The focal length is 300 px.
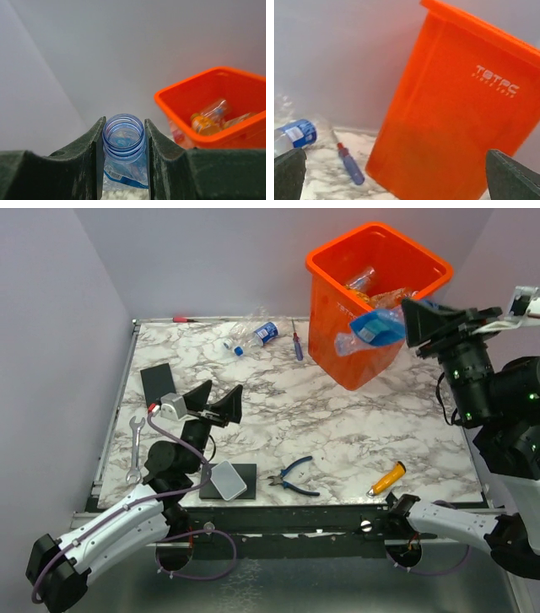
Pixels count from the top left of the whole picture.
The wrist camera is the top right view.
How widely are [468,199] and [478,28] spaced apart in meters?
0.32

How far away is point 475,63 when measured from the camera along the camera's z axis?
497 mm

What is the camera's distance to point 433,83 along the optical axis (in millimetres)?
538

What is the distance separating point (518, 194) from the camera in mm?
103

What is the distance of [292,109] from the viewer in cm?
68.6

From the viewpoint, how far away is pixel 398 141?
1.949 ft

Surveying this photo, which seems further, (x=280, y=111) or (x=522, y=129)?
(x=280, y=111)

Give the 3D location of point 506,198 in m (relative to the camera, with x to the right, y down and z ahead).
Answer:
(0.039, 0.038, 0.115)

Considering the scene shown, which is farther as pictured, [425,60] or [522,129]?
[425,60]

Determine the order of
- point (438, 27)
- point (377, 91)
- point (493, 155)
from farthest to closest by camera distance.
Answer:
point (377, 91) → point (438, 27) → point (493, 155)

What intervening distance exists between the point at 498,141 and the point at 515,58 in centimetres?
14.2

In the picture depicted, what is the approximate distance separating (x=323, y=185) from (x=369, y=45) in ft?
1.09

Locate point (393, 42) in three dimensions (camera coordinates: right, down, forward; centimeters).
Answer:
(-3.2, -13.7, 73.4)

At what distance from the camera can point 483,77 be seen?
497 mm

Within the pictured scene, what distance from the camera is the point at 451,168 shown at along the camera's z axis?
55.7 centimetres

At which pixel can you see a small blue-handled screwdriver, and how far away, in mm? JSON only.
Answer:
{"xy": [349, 165], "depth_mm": 628}

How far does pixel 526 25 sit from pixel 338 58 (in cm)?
55.9

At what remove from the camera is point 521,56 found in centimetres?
45.6
